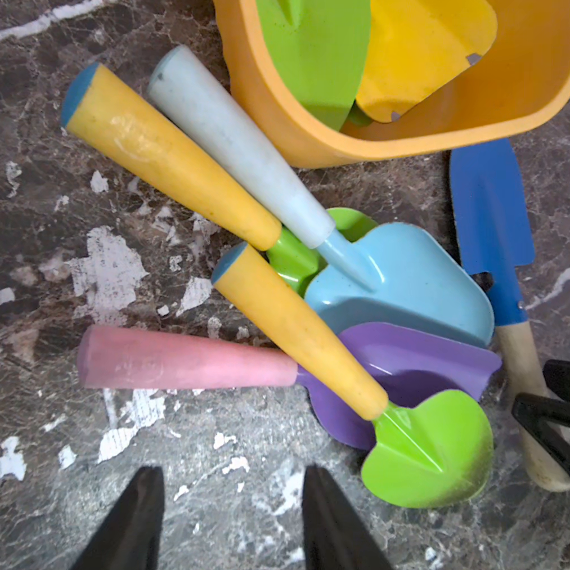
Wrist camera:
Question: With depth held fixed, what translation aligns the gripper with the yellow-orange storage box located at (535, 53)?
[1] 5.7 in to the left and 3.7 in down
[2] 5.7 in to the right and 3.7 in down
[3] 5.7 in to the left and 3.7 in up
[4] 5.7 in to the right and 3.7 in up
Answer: 4

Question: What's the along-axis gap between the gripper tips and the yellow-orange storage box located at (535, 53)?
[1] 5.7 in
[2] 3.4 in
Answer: 1

